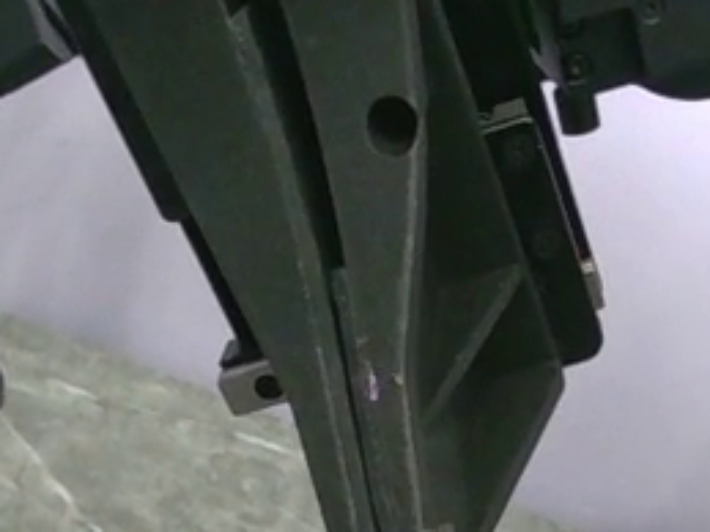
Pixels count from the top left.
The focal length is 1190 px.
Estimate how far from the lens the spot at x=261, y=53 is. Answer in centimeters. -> 19.4 cm
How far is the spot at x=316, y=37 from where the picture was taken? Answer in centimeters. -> 18.9 cm
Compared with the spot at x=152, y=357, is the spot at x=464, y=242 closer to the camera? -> yes
